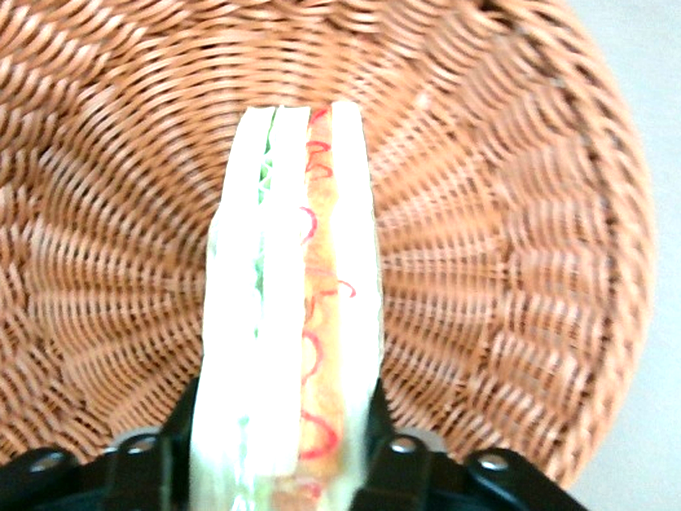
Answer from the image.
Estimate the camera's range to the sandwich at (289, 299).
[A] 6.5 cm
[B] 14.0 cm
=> B
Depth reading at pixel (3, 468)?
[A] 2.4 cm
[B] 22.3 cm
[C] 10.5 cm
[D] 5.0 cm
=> C
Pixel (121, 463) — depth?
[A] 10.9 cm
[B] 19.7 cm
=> A
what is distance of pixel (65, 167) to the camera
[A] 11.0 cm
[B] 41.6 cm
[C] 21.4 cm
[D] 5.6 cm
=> C
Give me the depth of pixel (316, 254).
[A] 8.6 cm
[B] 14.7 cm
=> B
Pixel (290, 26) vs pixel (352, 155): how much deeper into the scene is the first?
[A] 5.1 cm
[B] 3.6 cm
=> B
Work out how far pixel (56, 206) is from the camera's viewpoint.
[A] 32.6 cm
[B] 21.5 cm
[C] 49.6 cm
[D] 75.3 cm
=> B
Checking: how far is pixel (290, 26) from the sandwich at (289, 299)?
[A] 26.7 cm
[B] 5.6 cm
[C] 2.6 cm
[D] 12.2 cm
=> D
